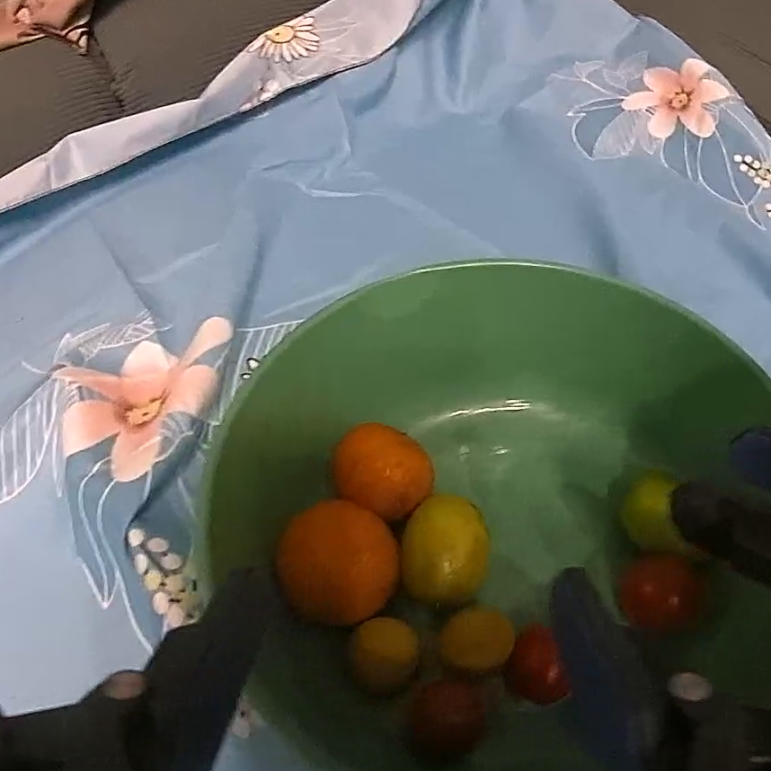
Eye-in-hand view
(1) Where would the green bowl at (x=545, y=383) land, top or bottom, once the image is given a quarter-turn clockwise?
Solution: Bottom.
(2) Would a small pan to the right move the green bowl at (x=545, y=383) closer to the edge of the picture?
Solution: No.
